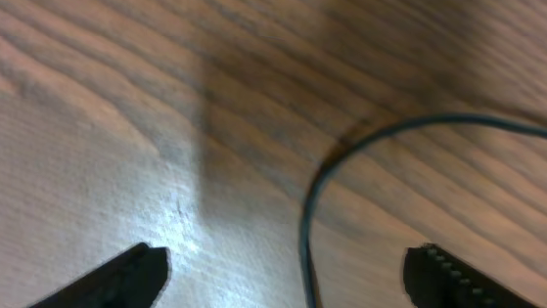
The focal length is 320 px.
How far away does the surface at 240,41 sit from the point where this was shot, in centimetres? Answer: 13.0 centimetres
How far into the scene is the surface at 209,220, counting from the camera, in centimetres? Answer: 14.2 centimetres
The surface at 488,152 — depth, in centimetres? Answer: 14.2 centimetres
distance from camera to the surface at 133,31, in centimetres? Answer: 12.8 centimetres
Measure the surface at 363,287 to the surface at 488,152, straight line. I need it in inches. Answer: 3.4 inches
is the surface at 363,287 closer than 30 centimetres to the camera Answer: Yes
